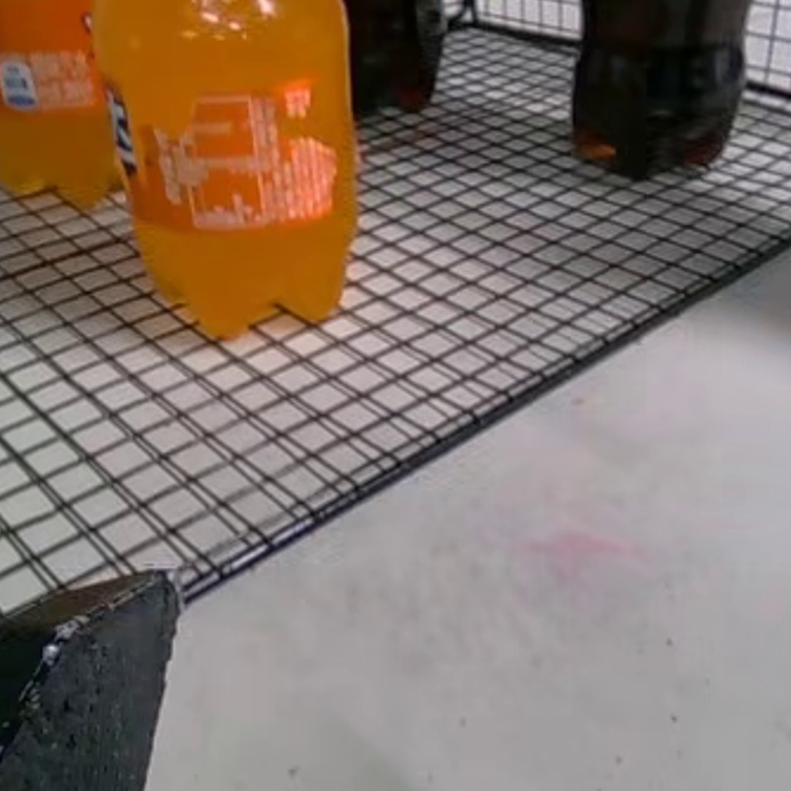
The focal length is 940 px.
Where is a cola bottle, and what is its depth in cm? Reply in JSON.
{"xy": [659, 88], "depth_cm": 31.4}
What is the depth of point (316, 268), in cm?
24.9
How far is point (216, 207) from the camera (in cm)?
22.8
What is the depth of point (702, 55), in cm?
30.8
